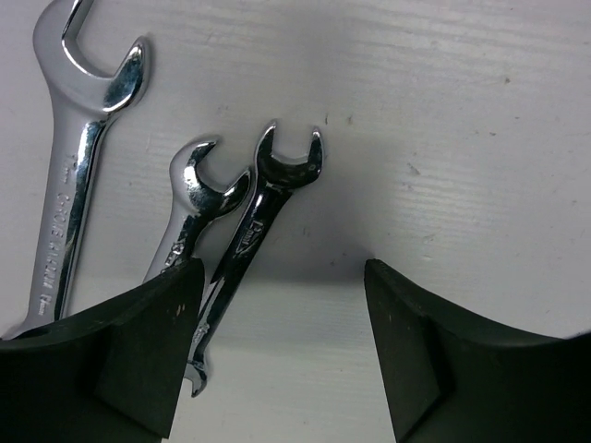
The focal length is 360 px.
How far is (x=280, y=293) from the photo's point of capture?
0.16 m

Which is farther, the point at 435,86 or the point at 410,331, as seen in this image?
the point at 435,86

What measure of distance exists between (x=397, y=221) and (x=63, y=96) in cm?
12.7

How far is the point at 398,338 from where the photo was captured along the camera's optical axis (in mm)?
98

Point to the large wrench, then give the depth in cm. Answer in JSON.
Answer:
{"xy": [78, 167], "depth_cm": 13.1}

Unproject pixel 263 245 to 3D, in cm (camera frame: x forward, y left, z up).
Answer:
(14.6, 1.4, -0.7)

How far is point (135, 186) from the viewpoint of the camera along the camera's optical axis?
0.14 metres

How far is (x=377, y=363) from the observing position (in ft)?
0.57

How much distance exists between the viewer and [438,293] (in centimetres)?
15.3

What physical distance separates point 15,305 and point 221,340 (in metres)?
0.10

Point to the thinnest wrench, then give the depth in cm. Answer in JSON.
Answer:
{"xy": [263, 232], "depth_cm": 14.1}

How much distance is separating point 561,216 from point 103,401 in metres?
0.16

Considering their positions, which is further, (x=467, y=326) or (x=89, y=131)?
(x=89, y=131)

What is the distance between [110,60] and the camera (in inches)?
4.59

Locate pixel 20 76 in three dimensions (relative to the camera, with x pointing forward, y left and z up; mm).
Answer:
(120, 94, 51)

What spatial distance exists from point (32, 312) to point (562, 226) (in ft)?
0.75

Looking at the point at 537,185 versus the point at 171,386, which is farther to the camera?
the point at 537,185

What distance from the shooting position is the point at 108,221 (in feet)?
0.47

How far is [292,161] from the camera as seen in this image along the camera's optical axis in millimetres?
130
